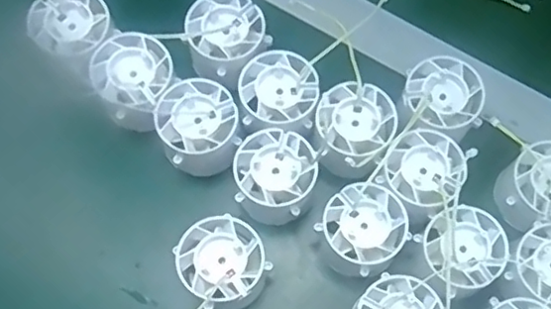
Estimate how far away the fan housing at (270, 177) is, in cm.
37.6
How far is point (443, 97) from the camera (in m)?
0.38
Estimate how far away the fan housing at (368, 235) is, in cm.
37.0
